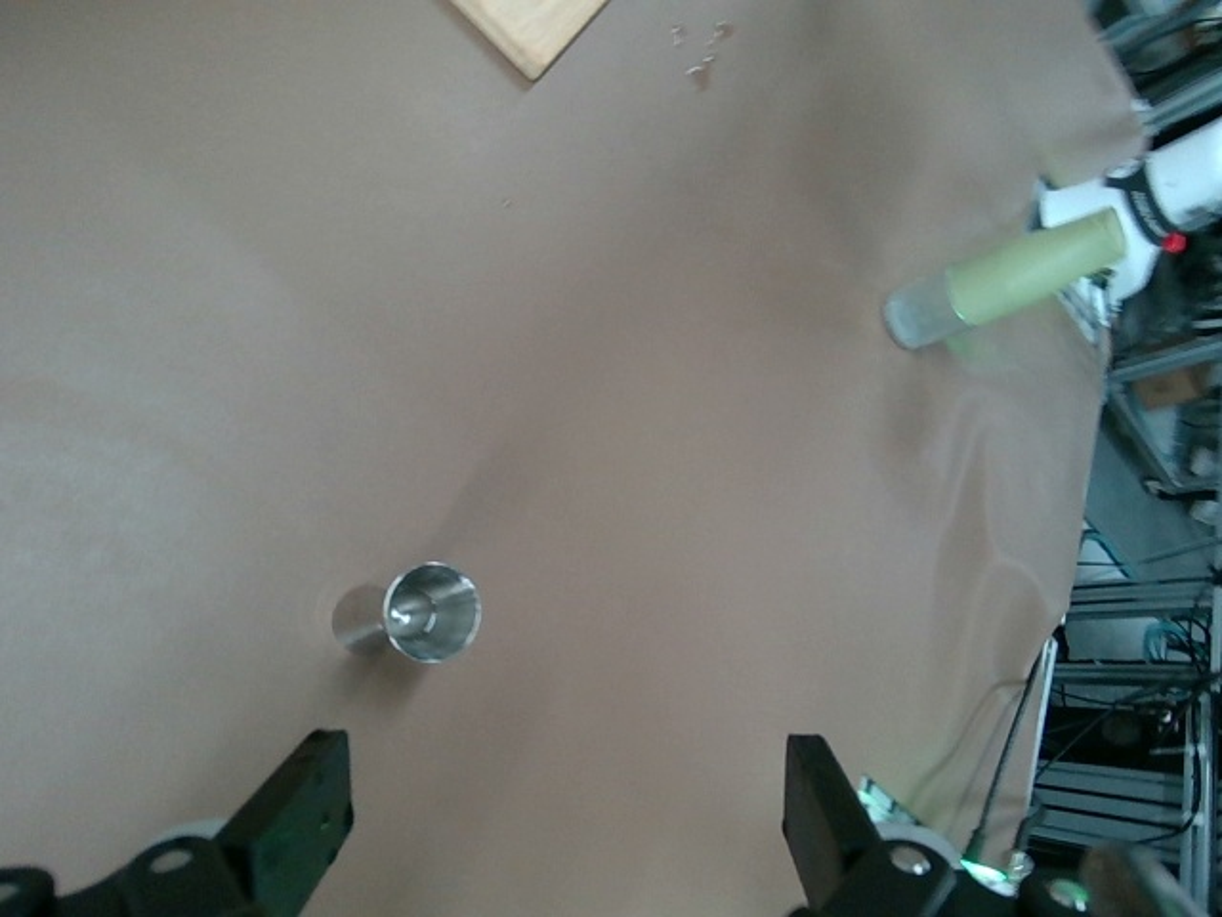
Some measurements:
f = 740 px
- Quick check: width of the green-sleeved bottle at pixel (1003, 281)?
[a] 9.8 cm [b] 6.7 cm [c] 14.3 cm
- [b] 6.7 cm
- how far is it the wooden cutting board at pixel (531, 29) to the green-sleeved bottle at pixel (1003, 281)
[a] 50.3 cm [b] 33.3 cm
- [a] 50.3 cm
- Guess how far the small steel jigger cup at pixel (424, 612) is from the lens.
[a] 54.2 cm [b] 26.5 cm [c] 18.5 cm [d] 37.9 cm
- [d] 37.9 cm
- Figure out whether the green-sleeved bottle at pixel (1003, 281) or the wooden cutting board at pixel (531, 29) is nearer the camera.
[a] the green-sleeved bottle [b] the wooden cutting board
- [b] the wooden cutting board
